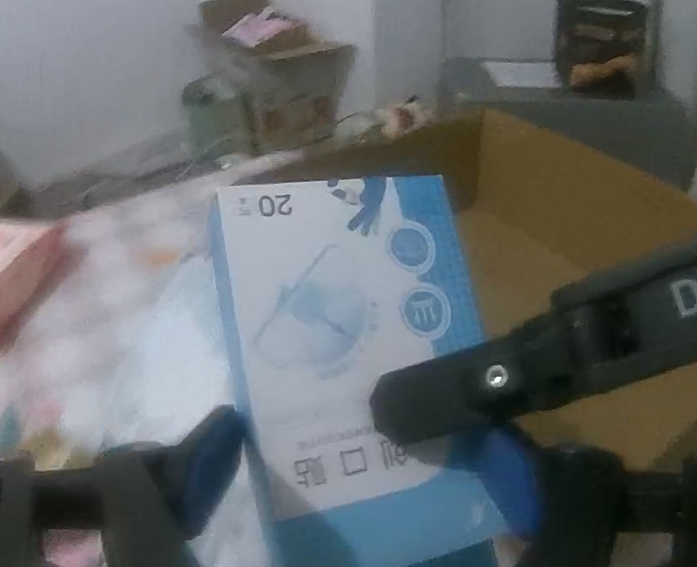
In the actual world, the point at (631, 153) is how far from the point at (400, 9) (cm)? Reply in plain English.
Somewhere around 84.7 cm.

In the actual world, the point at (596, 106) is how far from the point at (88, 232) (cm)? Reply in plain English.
Somewhere around 101.4 cm.

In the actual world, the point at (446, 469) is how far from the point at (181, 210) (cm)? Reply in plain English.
Somewhere around 60.7 cm.

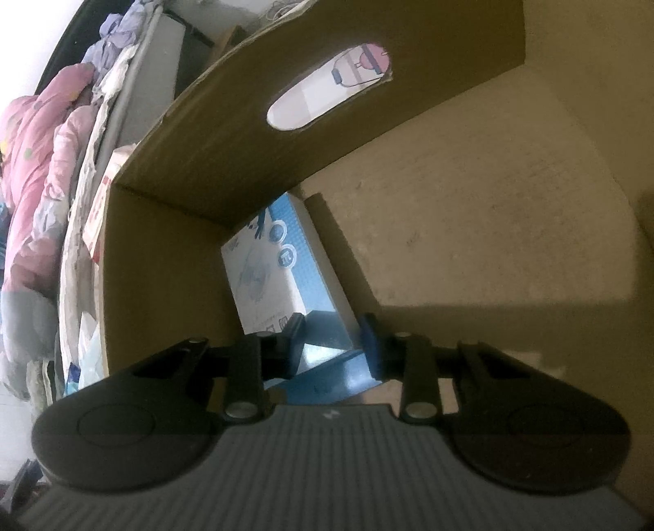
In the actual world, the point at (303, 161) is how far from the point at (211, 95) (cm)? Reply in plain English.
Somewhere around 7.7 cm.

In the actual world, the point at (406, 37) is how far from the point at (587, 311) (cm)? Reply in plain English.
Somewhere around 17.2 cm.

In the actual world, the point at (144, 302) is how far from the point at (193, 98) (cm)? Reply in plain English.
Somewhere around 11.3 cm.

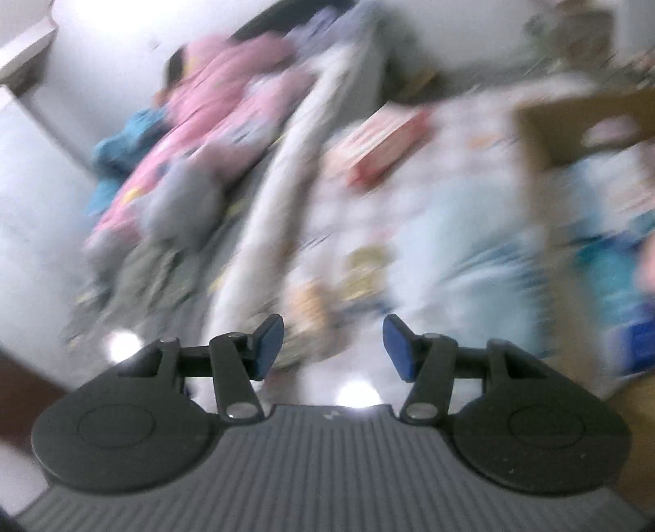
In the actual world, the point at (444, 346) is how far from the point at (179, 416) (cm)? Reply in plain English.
Somewhere around 7.3 cm.

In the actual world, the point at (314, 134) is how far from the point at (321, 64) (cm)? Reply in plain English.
Somewhere around 64.2 cm.

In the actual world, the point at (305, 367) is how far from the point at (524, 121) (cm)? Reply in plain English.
Somewhere around 39.0 cm.

